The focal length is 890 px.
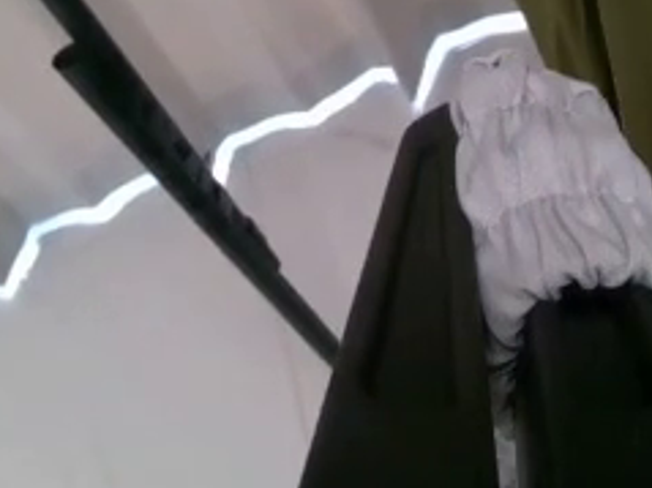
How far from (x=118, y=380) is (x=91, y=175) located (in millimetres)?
399

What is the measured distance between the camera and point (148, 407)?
1.339 m

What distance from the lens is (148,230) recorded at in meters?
1.562

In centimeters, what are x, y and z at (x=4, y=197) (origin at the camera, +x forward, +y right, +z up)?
(159.4, -55.8, 8.4)

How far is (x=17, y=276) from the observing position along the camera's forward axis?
1618mm

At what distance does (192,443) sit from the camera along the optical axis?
1275 mm

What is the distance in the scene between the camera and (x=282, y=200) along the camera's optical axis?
147.1cm

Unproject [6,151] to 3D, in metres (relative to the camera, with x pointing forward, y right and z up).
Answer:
(1.522, -0.531, 0.159)

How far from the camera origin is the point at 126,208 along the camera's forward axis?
63.71 inches

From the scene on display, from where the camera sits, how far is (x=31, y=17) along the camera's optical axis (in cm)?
131.3

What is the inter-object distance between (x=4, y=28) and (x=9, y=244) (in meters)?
0.431

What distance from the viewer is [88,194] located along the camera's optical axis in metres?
1.627

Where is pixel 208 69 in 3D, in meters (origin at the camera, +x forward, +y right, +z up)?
(1.487, -0.194, 0.295)

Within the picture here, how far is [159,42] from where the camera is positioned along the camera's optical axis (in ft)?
4.687
